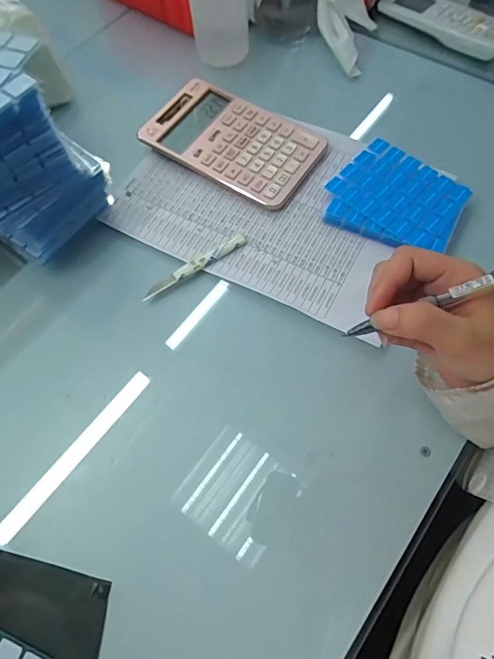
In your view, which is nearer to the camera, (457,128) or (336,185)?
(336,185)

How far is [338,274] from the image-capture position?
15.54 inches

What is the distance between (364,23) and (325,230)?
309 mm

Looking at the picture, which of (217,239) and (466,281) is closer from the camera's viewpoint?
(466,281)

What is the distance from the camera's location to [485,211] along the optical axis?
639mm

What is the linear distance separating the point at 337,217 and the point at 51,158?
251mm

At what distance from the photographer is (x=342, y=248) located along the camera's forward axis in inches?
15.94

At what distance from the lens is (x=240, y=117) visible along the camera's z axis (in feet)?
1.510

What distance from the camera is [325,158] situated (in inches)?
17.68

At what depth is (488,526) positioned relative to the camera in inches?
11.39

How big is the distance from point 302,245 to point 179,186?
0.144m

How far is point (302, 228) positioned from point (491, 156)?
1.084 feet

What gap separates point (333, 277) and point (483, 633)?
0.269 metres

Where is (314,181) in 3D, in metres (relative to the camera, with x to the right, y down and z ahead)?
(0.068, -0.149, 0.437)

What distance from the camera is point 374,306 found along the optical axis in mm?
273

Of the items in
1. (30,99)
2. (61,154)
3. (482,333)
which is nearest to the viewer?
(482,333)

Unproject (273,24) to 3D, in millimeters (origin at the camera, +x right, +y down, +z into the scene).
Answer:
(33, -373, 531)

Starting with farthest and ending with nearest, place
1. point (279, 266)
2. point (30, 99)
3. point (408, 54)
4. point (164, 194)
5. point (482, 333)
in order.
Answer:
point (408, 54)
point (164, 194)
point (279, 266)
point (30, 99)
point (482, 333)

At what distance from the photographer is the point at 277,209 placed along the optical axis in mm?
420

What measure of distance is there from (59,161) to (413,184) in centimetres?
31.9

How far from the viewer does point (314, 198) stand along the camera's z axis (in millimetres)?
429

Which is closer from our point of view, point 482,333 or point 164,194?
point 482,333

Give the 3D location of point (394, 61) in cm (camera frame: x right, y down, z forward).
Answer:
(17.3, -31.5, 51.1)
